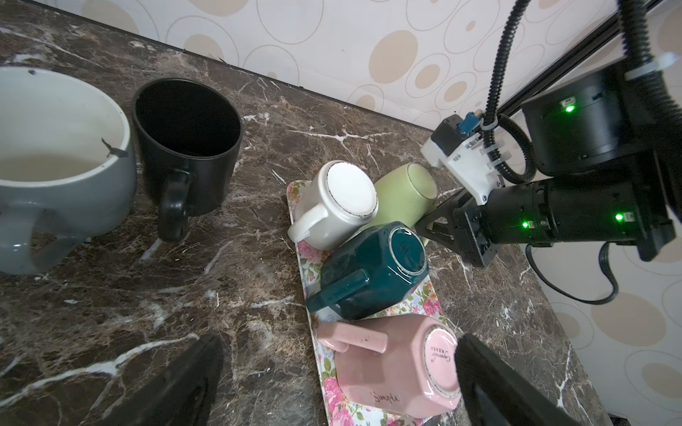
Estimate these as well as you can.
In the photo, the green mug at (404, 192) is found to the right of the gripper.
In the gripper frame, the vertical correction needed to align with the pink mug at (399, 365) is 10.0 centimetres down.
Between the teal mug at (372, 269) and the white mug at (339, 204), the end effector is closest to the teal mug.
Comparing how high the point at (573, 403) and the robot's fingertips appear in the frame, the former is lower.
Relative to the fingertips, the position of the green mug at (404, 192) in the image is higher.
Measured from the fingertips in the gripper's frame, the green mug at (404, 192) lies 9.0 centimetres right, 2.9 centimetres down and 22.8 centimetres forward.
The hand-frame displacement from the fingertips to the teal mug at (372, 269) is 3.4 centimetres right, 5.5 centimetres down and 11.5 centimetres forward.
